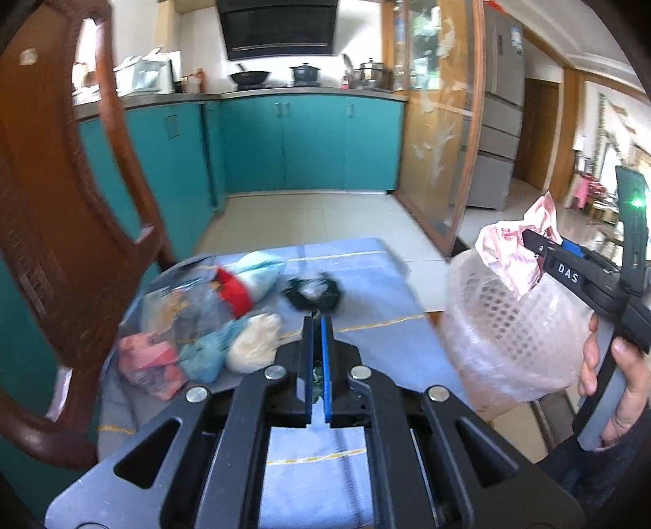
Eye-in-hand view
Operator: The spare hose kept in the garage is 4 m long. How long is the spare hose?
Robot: 4 m
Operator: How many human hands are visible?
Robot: There is one hand visible.
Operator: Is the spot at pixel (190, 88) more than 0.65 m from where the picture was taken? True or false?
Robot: True
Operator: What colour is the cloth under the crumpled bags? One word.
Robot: Blue
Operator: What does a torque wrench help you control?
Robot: It helps you control how tightly a bolt or nut is fastened.
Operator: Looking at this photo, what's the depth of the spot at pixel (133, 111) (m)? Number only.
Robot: 0.513
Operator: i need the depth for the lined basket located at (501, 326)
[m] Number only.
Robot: 0.387
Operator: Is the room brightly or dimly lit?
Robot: Brightly lit
